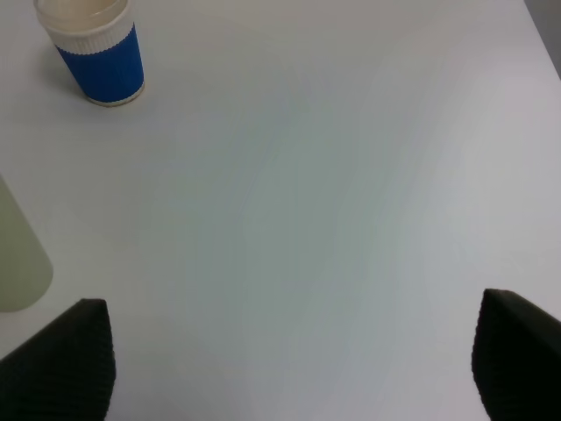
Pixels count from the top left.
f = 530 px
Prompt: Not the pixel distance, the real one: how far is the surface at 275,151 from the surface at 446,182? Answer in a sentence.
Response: The vector from the surface at 275,151 to the surface at 446,182 has a length of 14.3 centimetres.

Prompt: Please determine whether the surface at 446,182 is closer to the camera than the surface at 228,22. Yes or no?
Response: yes

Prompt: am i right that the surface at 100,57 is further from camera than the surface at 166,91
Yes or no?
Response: no

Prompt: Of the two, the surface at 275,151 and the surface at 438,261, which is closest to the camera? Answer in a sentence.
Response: The surface at 275,151 and the surface at 438,261 differ in depth, and the closer of them is the surface at 438,261.

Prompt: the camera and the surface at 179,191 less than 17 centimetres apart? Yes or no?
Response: no

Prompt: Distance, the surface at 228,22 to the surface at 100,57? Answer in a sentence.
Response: The actual distance between the surface at 228,22 and the surface at 100,57 is close to 17.5 centimetres.

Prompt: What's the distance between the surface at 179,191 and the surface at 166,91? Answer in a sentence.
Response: The distance from the surface at 179,191 to the surface at 166,91 is 12.3 centimetres.

